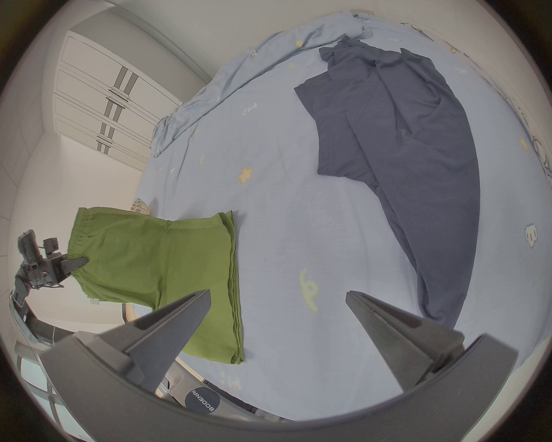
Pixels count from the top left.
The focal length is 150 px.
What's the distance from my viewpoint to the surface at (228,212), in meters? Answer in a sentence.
I'd estimate 0.258 m.

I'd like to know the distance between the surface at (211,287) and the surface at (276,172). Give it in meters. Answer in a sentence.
It comes to 0.231 m.

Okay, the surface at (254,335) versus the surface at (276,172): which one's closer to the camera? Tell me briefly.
The surface at (254,335), I think.

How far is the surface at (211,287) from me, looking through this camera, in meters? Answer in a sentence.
The depth is 0.239 m.

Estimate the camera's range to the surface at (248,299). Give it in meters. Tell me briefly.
Depth: 0.208 m.

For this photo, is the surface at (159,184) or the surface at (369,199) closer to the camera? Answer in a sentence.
The surface at (369,199) is closer.

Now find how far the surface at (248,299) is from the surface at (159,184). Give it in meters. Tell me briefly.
Somewhere around 0.679 m.

